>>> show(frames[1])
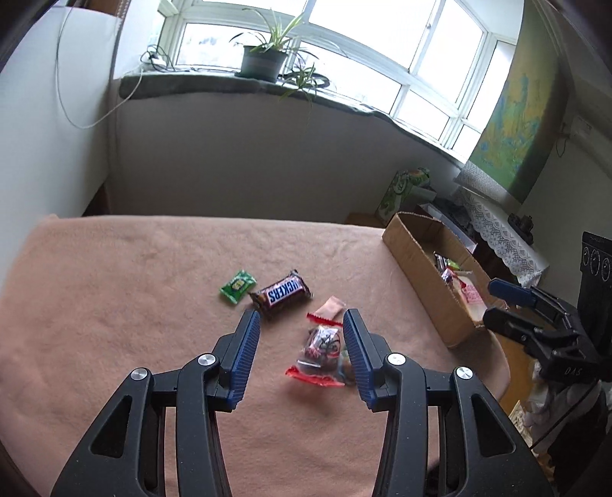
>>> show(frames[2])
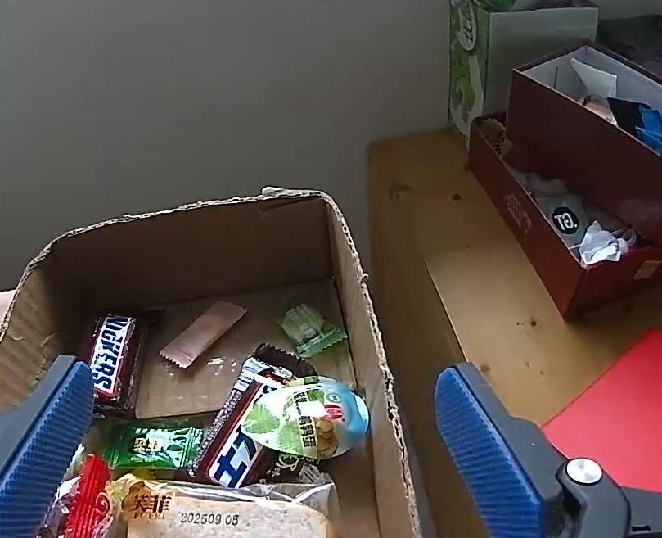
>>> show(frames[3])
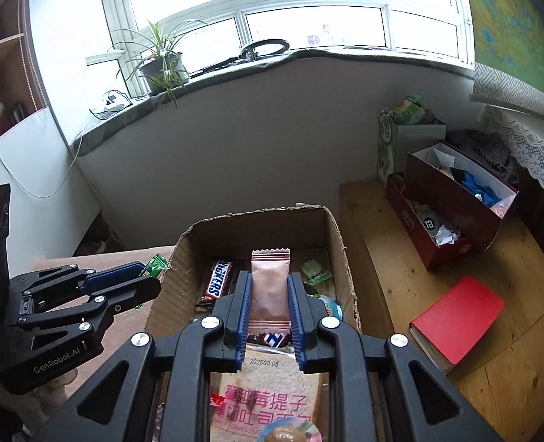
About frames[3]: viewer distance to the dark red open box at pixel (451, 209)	432 millimeters
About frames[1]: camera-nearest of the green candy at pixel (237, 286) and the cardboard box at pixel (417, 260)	the green candy
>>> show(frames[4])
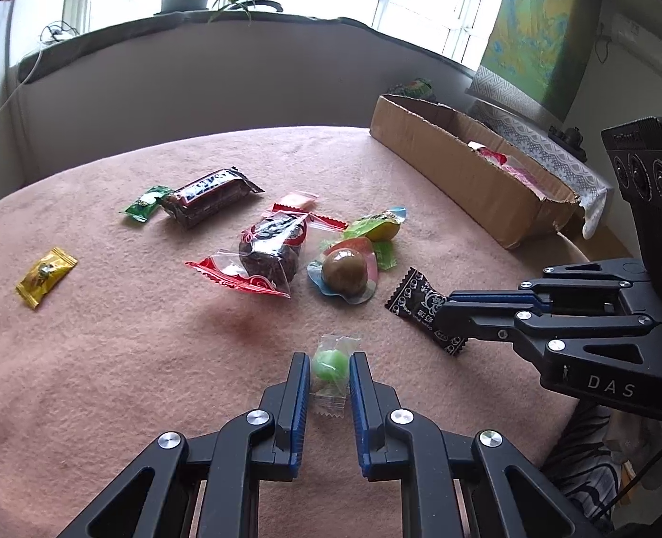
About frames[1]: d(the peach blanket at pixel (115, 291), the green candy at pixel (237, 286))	150 millimeters
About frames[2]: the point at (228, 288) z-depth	287 millimeters
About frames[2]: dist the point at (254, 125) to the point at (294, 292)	511 millimeters
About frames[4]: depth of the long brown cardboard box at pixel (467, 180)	254 millimeters
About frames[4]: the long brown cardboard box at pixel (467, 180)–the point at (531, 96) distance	1610 millimeters
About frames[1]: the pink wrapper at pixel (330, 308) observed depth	282 millimeters
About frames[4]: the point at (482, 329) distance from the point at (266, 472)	110 millimeters
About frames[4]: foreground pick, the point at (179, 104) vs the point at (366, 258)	the point at (366, 258)
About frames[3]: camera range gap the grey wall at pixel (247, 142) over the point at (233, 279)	410 millimeters
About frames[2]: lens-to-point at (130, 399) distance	230 millimeters
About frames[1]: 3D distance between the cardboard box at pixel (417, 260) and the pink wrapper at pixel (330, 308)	176 millimeters
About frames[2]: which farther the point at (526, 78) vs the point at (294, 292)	the point at (526, 78)
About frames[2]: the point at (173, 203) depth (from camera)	800 millimeters
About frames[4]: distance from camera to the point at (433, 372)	137 millimeters
